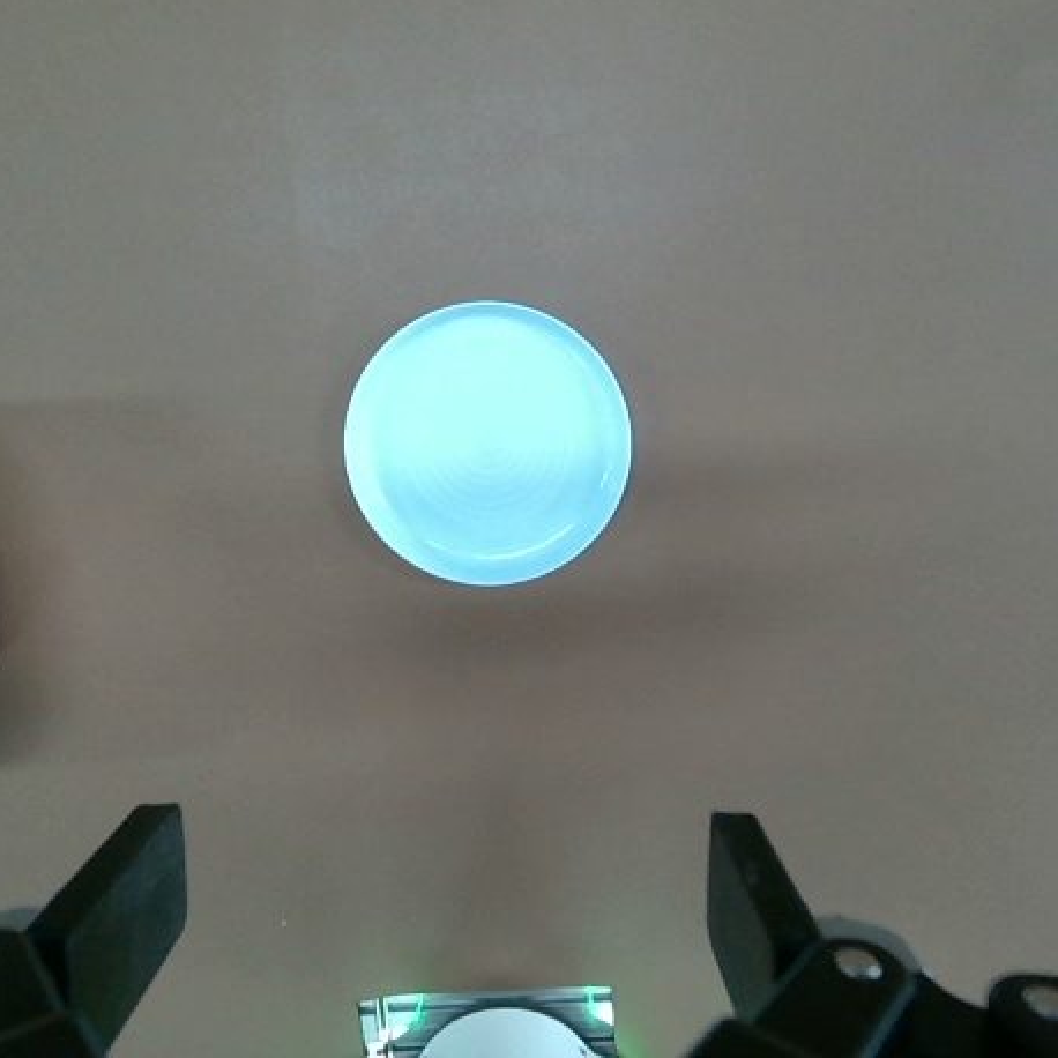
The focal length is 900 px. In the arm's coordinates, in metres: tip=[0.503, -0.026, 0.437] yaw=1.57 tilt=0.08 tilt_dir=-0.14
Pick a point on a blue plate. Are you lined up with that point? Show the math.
Blue plate: pixel (486, 423)
Where the gripper would land: (498, 465)
Error right in the picture ≈ -0.007 m
Error up in the picture ≈ 0.028 m
Picture right, in the arm's axes = (cos(yaw), sin(yaw)) = (cos(1.57), sin(1.57)) = (0.001, 1.000)
Picture up, in the arm's axes = (-sin(yaw), cos(yaw)) = (-1.000, 0.001)
Move = error right × picture right + error up × picture up = -0.007 × (0.001, 1.000) + 0.028 × (-1.000, 0.001) = (-0.028, -0.007) m
Goal = tip + move = (0.503, -0.026) + (-0.028, -0.007) = (0.475, -0.033) m
Length of the move = √((-0.028)² + (-0.007)²) = 0.029 m
Lined up (within 0.02 m)? 0.029 ≥ 0.02, so no
